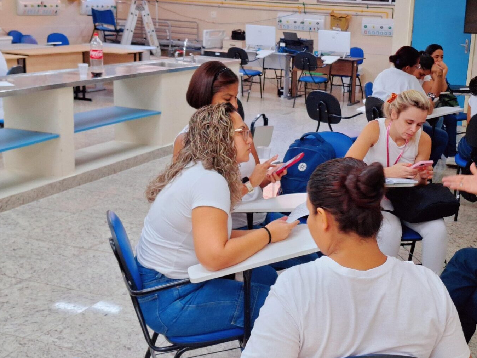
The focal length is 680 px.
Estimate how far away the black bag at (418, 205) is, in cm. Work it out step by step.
Edges: (392, 211), (460, 203)
Physical size: about 28.6 cm
Apparent size = sqrt((460 - 392)^2 + (211 - 203)^2) = 68 px
Depth = focal length * physical size / apparent size = 680 * 28.6 / 68 = 286.0 cm
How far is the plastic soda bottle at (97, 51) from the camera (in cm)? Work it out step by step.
Edges: (96, 31), (96, 77)
Physical size: about 38.2 cm
Apparent size = 77 - 31 = 46 px
Depth = focal length * physical size / apparent size = 680 * 38.2 / 46 = 564.7 cm
